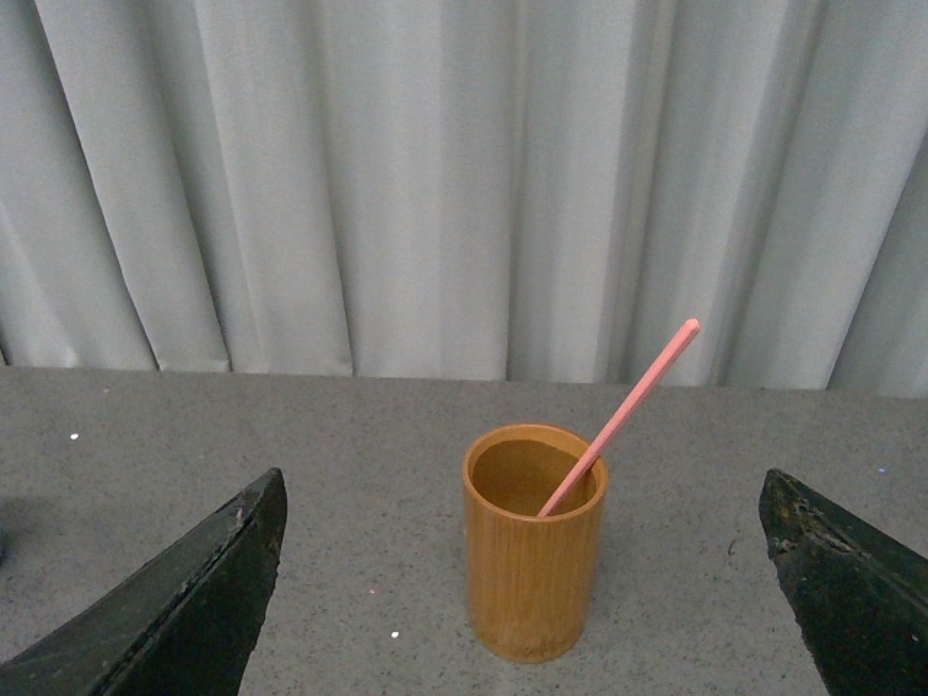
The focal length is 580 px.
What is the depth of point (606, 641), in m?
0.377
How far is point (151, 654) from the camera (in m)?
0.064
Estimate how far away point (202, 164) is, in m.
0.557
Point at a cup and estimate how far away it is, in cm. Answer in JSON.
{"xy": [529, 564], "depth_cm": 31.3}
